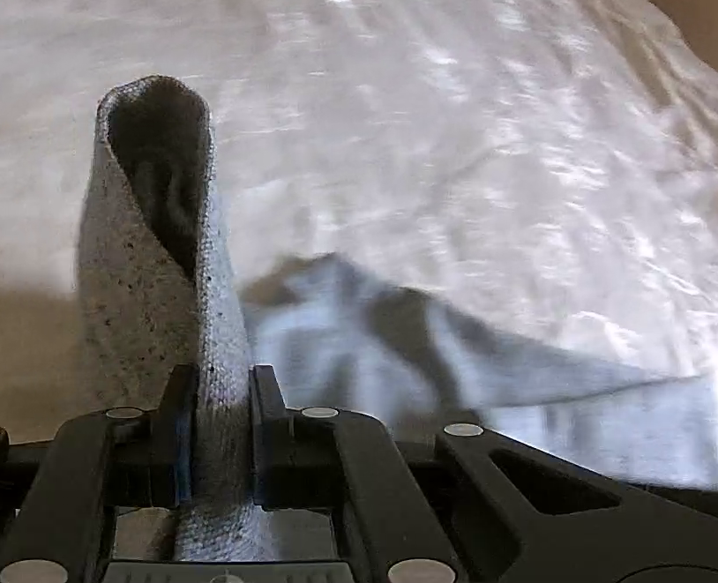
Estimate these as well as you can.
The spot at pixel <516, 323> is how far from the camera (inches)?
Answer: 16.6
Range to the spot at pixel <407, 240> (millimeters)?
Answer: 414
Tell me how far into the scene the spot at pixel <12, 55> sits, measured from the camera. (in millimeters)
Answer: 344
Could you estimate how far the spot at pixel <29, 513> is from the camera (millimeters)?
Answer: 67
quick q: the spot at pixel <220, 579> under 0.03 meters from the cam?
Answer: No
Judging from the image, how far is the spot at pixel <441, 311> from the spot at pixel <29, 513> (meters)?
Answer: 0.315
